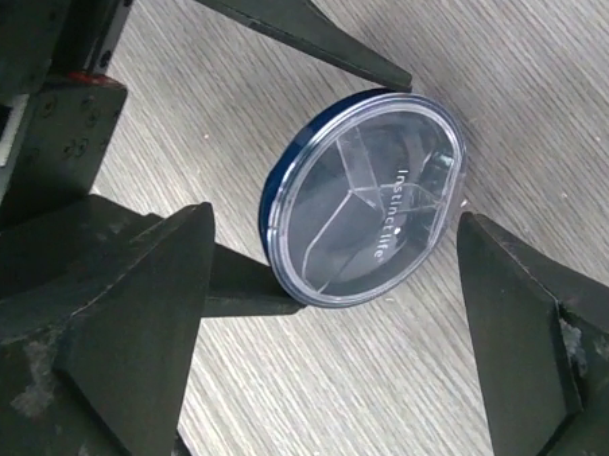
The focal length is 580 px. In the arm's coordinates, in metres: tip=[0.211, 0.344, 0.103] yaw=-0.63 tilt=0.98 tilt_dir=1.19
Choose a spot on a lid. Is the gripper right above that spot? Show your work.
Lid: pixel (364, 182)
Where the gripper would land: (368, 217)
Error right in the image ≈ 0.000 m
Error up in the image ≈ 0.011 m
Image right, in the arm's axes = (cos(yaw), sin(yaw)) = (cos(-0.63), sin(-0.63)) = (0.808, -0.589)
Image up, in the arm's axes = (-sin(yaw), cos(yaw)) = (0.589, 0.808)
Move = error right × image right + error up × image up = 0.000 × (0.808, -0.589) + 0.011 × (0.589, 0.808) = (0.006, 0.009) m
Target = tip + move = (0.211, 0.344) + (0.006, 0.009) = (0.217, 0.353) m
Distance to move = √(0.006² + 0.009²) = 0.011 m
Lined up (within 0.02 m)? 0.011 < 0.02, so yes
